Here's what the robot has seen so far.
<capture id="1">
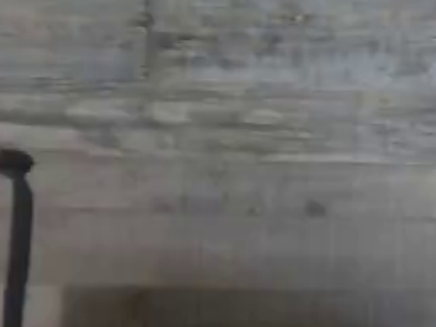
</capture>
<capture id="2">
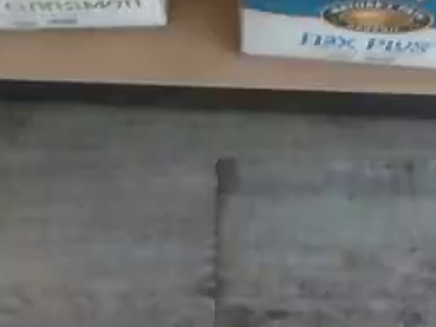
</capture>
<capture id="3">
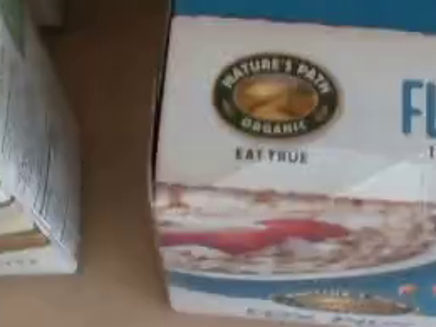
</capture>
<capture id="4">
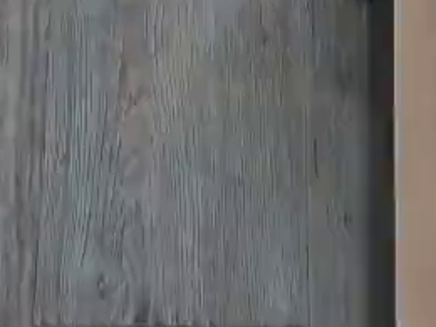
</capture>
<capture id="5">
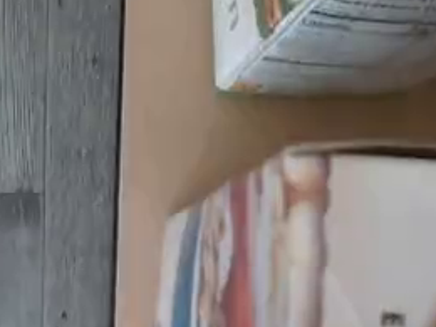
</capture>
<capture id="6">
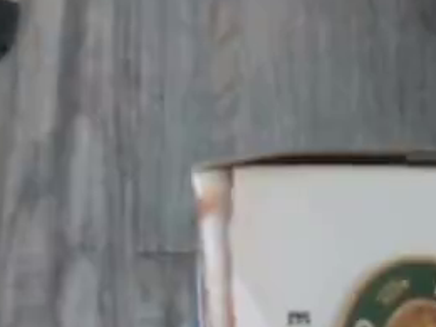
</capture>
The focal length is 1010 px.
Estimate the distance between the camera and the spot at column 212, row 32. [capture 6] 526mm
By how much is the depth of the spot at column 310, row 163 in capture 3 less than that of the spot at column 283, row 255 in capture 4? 260mm
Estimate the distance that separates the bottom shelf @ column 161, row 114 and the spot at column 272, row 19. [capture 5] 94mm
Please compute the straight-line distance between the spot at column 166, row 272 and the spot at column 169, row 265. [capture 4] 4mm
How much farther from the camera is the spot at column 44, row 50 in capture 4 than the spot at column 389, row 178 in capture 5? 383mm
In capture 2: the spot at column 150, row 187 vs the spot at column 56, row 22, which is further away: the spot at column 150, row 187
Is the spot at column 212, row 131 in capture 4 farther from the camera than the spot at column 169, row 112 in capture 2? no
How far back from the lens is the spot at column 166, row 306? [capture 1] 897mm
